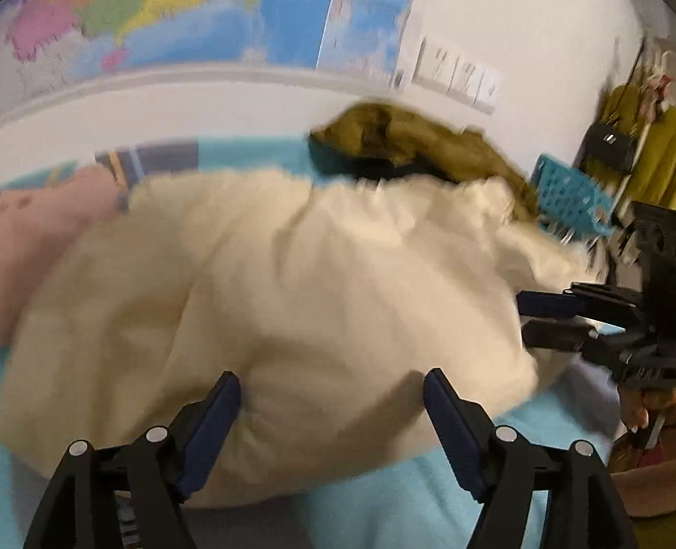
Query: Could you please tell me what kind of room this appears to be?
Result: A bedroom
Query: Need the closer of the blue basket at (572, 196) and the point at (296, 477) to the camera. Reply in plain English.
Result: Between the blue basket at (572, 196) and the point at (296, 477), the one more in the foreground is the point at (296, 477).
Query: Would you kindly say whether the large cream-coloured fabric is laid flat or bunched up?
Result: The cream-coloured fabric is bunched up in a rumpled heap.
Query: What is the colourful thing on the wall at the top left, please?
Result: A map
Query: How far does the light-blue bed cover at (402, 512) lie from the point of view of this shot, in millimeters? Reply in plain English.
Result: Relative to the camera, the light-blue bed cover at (402, 512) sits at a depth of 112 mm.
